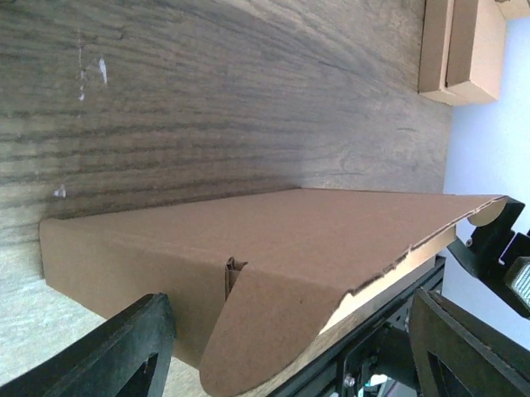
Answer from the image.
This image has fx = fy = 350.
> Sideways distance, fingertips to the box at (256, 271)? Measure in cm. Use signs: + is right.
-0.9
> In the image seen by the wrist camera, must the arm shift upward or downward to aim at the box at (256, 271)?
up
